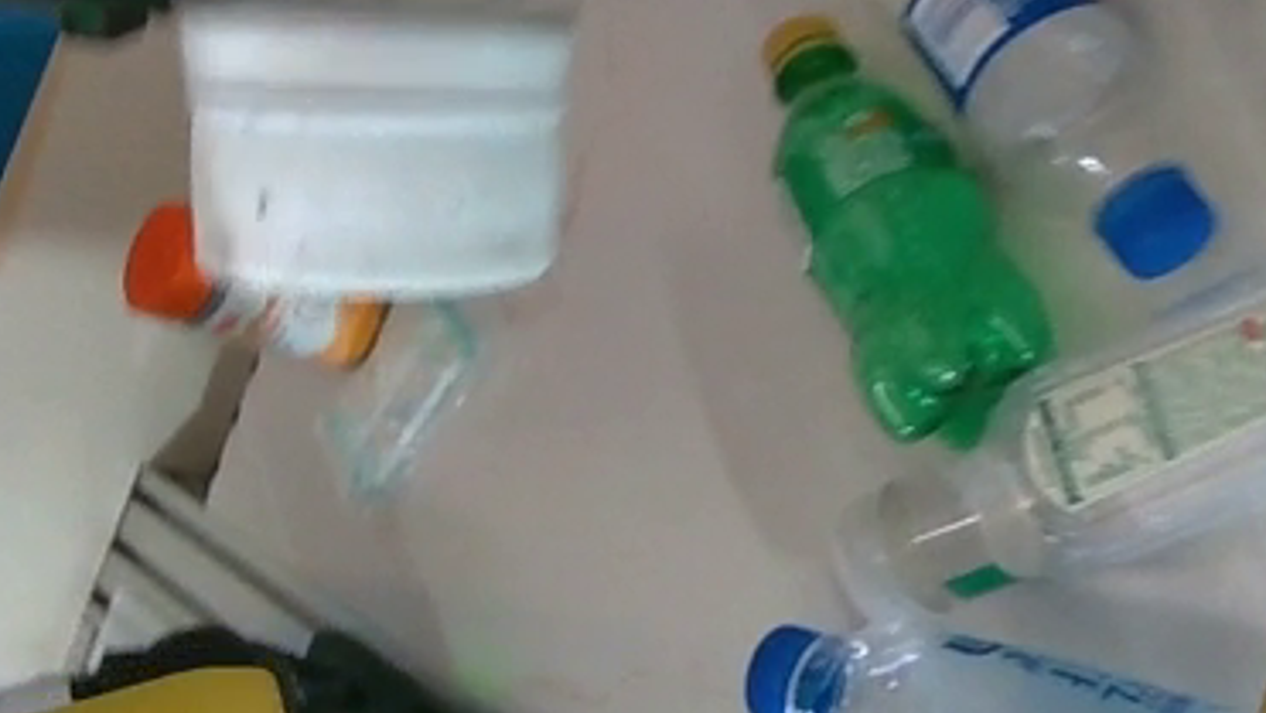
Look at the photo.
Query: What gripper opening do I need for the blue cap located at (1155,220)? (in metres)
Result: about 0.029 metres
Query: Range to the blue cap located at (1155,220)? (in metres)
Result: about 0.369 metres
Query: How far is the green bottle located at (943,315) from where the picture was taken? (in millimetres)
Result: about 386 millimetres
